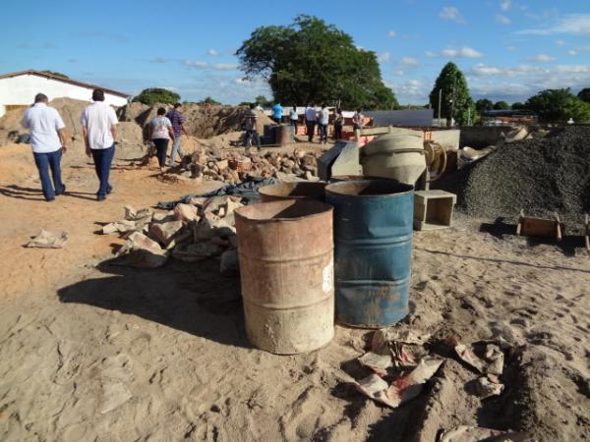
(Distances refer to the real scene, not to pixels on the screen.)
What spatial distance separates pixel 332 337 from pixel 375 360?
48cm

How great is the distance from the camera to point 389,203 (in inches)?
136

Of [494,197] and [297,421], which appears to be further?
[494,197]

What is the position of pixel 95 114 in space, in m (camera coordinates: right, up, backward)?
(-3.21, 1.72, -7.16)

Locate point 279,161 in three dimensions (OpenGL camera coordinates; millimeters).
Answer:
(-435, 1699, -12688)

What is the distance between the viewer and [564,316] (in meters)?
3.93

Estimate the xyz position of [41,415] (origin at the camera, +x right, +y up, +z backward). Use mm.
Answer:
(-1660, -1280, -2912)

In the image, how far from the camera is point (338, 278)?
3.73 meters

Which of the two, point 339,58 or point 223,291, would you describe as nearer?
point 223,291

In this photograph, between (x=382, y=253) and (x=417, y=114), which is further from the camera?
(x=417, y=114)

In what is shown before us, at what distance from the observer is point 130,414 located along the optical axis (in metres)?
2.89

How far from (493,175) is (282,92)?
1202 inches

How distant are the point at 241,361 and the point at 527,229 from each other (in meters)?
5.10

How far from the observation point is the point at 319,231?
3.25m

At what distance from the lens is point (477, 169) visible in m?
8.93

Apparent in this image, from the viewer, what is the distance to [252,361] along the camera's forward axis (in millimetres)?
3361

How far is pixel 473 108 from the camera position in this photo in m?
36.0

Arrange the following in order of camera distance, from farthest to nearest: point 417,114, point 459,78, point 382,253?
point 459,78 → point 417,114 → point 382,253

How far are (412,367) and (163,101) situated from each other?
46.8m

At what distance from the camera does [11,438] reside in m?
2.76

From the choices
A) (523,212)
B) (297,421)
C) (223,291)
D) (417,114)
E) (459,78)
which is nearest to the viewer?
(297,421)

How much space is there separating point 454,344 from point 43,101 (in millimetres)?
7226

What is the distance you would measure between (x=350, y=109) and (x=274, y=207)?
35.4 meters
